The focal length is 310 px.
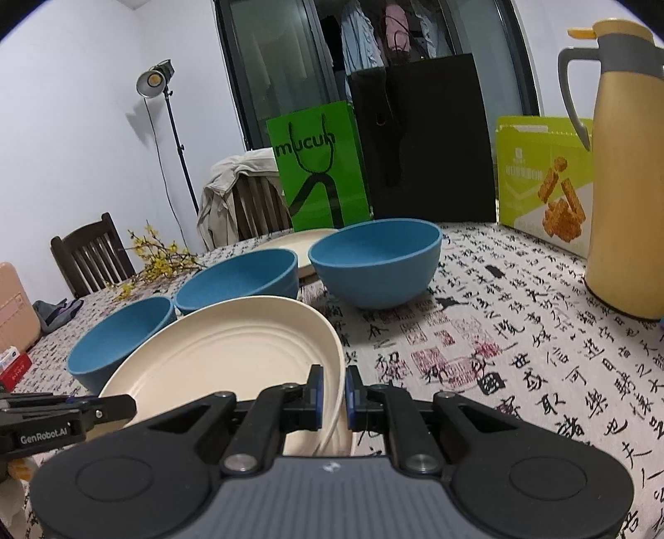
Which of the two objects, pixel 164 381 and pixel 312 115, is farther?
pixel 312 115

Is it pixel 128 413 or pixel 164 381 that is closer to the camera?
pixel 128 413

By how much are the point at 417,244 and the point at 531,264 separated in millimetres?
172

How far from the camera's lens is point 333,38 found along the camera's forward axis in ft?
7.013

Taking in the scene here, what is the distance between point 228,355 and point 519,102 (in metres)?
2.911

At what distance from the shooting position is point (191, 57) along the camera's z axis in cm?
142.7

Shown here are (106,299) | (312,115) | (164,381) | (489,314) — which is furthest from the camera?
(106,299)

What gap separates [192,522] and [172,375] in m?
0.201

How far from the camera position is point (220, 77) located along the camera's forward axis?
158.8 cm

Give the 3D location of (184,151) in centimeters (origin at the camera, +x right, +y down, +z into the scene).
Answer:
(-94.7, -93.9, 163.0)

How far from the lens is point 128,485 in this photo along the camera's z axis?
0.131 ft

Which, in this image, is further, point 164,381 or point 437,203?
point 437,203

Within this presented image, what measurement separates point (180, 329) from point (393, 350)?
0.190m

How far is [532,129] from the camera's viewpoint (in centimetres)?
35.7

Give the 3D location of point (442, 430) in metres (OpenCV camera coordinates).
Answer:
(0.030, 0.037, 0.077)

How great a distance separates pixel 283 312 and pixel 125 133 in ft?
6.364

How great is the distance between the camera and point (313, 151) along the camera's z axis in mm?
593

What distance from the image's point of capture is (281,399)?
91mm

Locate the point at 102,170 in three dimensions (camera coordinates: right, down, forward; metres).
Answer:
(-1.173, -0.653, 1.136)

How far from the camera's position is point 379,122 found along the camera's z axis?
0.529 meters

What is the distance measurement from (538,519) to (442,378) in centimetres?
21.5

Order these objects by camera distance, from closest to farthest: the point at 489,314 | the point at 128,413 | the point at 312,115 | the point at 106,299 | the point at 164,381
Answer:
the point at 128,413 < the point at 164,381 < the point at 489,314 < the point at 312,115 < the point at 106,299

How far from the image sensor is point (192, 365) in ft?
0.705
